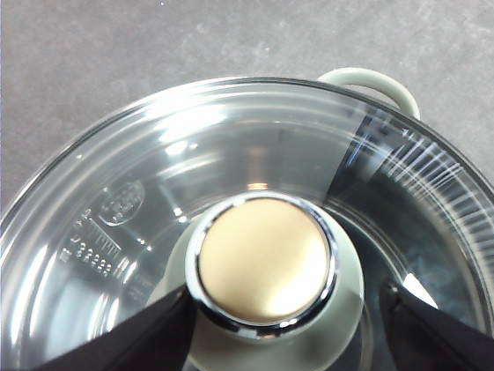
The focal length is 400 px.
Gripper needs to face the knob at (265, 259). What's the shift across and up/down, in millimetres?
7 mm to the left, then 15 mm up
